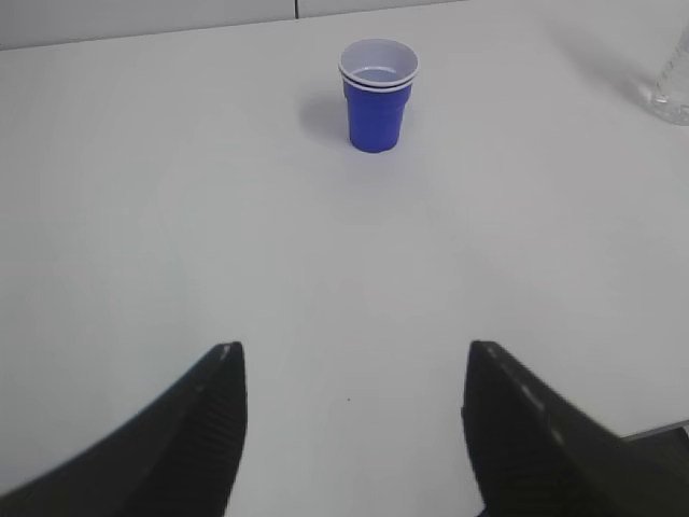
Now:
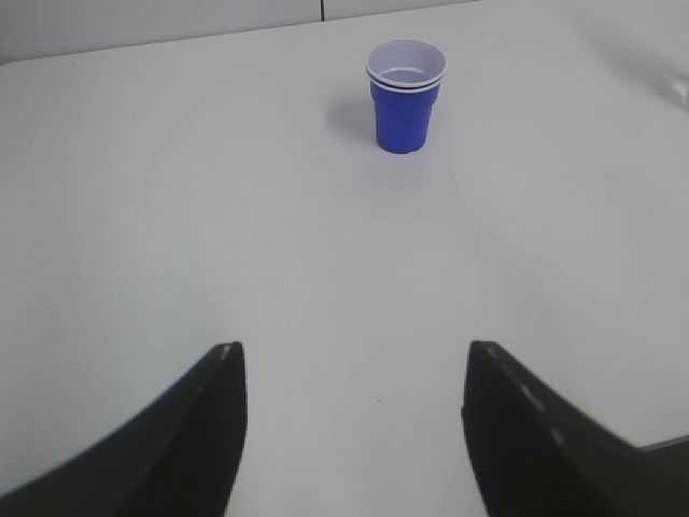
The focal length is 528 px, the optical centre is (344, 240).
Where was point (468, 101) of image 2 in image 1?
[441, 102]
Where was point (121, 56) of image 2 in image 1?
[89, 51]
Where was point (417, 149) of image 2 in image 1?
[389, 148]
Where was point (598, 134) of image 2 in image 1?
[566, 135]
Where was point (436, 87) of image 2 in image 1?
[408, 87]
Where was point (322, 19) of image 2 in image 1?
[296, 17]
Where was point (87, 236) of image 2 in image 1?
[53, 234]
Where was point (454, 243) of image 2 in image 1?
[426, 242]
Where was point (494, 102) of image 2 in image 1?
[466, 103]
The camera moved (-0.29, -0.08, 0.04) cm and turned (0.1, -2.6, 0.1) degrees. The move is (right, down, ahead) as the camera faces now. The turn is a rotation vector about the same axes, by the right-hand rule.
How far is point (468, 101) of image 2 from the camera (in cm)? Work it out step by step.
In image 1: (441, 102)
Lens distortion: small
Corrected for the turn = (441, 102) rotated by (-0.1, 2.6, -0.1) degrees = (466, 101)
Parallax in x = 466 − 468 = -2 px, too small to triangulate
Depth by eye ≈ 57.3 cm
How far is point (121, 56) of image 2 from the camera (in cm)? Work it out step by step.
In image 1: (89, 51)
Lens distortion: small
Corrected for the turn = (89, 51) rotated by (-0.1, 2.6, -0.1) degrees = (118, 56)
Parallax in x = 118 − 121 = -3 px, too small to triangulate
Depth by eye ≈ 64.2 cm
